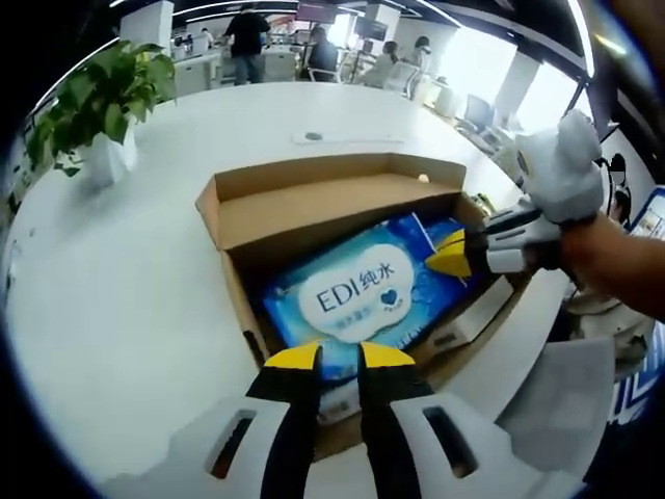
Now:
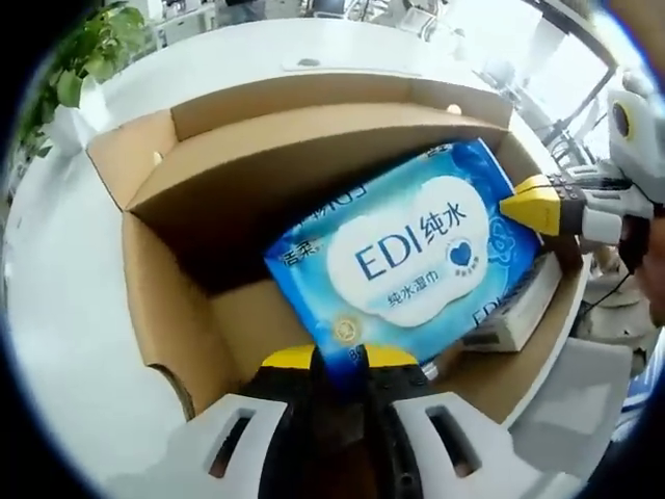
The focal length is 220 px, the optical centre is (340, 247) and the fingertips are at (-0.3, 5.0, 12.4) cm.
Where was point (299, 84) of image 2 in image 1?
[306, 165]
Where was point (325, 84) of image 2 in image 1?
[324, 165]
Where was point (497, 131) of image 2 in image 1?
[450, 194]
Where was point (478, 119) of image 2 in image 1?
[438, 185]
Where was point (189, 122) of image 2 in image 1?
[230, 187]
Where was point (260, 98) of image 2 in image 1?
[279, 175]
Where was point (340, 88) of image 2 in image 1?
[335, 167]
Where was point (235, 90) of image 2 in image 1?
[263, 167]
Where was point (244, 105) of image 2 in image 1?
[271, 179]
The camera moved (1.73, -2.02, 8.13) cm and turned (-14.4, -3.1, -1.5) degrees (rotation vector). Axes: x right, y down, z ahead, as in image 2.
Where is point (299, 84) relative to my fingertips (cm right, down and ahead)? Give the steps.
In image 1: (306, 165)
Lens distortion: too large to triangulate
Depth ≈ 18.1 cm
Right of the camera ≈ -4.3 cm
Down from the camera ≈ -17.1 cm
Offset = (right, down, depth) - fingertips = (-4.3, -17.1, 18.1) - (-0.3, 5.0, 12.4) = (-4.0, -22.1, 5.7) cm
Between the fingers? no
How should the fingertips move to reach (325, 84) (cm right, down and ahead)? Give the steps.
In image 1: (324, 165)
Lens distortion: too large to triangulate
Depth ≈ 19.2 cm
Right of the camera ≈ -1.7 cm
Down from the camera ≈ -17.9 cm
Offset = (right, down, depth) - fingertips = (-1.7, -17.9, 19.2) - (-0.3, 5.0, 12.4) = (-1.4, -22.9, 6.8) cm
Between the fingers? no
